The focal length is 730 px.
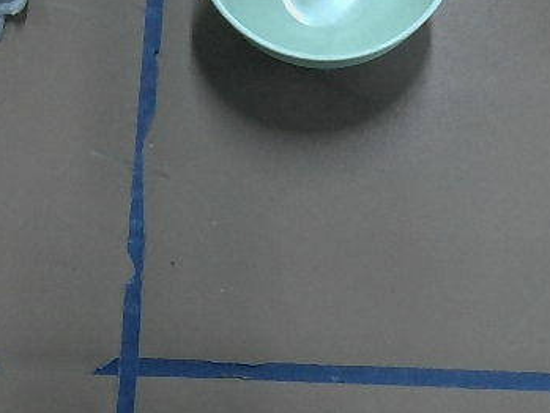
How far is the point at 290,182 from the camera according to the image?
407 mm

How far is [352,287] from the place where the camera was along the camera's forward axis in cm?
39.5

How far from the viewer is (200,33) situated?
1.391ft

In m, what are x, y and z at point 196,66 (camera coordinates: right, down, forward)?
(-0.044, -0.078, 0.421)

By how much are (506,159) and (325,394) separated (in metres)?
0.16

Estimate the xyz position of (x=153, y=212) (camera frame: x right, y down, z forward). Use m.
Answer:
(-0.067, 0.003, 0.407)

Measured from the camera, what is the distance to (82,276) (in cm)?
40.2

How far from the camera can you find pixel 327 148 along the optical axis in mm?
409

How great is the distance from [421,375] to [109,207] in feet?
0.64

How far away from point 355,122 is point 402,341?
124 millimetres

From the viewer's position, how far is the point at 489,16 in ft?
1.37

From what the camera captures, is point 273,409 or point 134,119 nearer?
point 273,409

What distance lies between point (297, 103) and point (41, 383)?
0.21 metres

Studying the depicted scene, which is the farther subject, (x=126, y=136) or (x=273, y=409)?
(x=126, y=136)

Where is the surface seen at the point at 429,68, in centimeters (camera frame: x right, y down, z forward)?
(8.7, -7.7, 41.4)

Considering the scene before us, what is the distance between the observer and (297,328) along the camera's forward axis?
1.288 feet

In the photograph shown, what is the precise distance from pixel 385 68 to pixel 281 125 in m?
0.07

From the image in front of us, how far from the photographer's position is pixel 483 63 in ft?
1.36

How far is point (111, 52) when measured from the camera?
424 millimetres

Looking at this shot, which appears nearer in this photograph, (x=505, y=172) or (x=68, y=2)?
(x=505, y=172)

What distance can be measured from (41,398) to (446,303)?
0.740 feet
